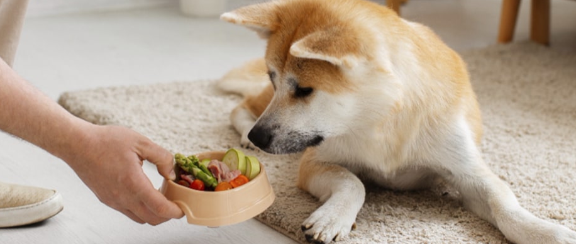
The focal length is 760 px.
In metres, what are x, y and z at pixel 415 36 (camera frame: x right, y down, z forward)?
(0.26, -0.17, 1.52)

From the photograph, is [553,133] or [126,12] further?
[126,12]

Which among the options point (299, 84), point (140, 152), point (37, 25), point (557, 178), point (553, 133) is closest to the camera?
point (140, 152)

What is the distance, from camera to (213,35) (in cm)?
335

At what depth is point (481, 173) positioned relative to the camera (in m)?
1.55

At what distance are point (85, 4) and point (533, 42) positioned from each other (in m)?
2.15

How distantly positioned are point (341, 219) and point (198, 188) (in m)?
0.29

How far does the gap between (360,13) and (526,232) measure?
0.51 meters

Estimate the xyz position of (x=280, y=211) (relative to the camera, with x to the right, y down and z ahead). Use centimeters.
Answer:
(-1, 19, 157)

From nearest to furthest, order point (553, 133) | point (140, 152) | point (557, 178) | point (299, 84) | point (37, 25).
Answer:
point (140, 152) → point (299, 84) → point (557, 178) → point (553, 133) → point (37, 25)

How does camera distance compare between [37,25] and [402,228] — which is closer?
[402,228]

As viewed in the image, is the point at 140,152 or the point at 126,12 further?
the point at 126,12

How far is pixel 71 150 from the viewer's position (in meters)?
1.15

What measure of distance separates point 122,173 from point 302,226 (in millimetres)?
413

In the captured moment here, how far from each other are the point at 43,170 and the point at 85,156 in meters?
0.76

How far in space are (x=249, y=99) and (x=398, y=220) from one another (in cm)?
75

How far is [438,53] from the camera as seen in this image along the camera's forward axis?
1577 mm

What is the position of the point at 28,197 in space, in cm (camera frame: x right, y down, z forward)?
(-52, 15, 154)

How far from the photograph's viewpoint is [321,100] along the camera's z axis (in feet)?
4.60

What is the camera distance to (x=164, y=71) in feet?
9.16

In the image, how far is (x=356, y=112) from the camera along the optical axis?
142cm

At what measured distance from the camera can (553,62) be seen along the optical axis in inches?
110

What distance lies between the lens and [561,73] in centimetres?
267
